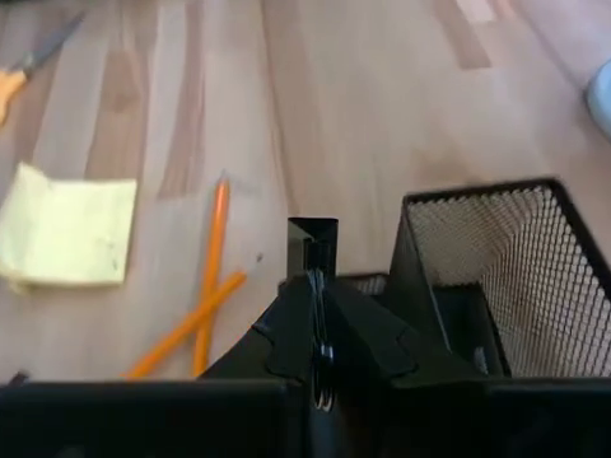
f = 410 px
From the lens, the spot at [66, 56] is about 36.0 centimeters away.
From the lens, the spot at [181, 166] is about 28.8 centimeters away.
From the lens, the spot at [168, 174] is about 28.5 centimeters away.
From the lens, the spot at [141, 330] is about 23.0 centimeters away.
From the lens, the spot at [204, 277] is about 24.3 centimeters away.
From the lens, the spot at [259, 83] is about 32.6 centimeters away.
